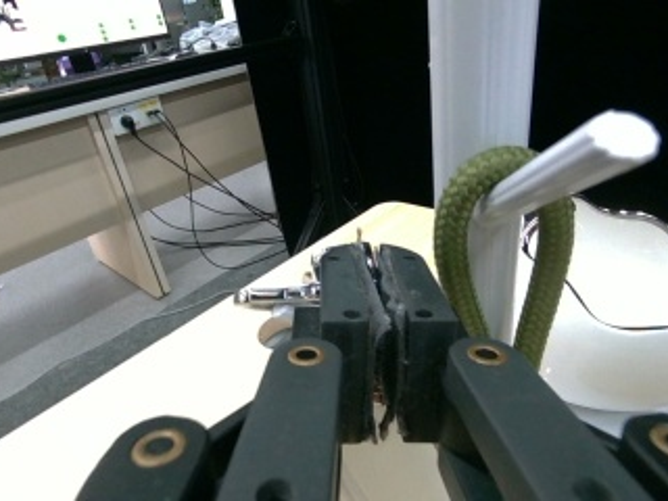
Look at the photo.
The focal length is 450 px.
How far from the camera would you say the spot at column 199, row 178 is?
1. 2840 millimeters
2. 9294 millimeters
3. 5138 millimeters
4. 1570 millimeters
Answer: 4.
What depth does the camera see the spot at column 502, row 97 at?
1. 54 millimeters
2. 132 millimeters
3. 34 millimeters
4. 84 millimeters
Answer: 4.
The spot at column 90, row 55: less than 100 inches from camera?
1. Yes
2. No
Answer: 1.
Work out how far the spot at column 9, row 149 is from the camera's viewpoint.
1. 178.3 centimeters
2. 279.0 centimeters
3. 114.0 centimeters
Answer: 3.
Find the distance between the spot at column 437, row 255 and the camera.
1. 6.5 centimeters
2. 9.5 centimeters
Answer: 2.
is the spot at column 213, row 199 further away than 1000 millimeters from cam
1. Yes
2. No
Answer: 1.
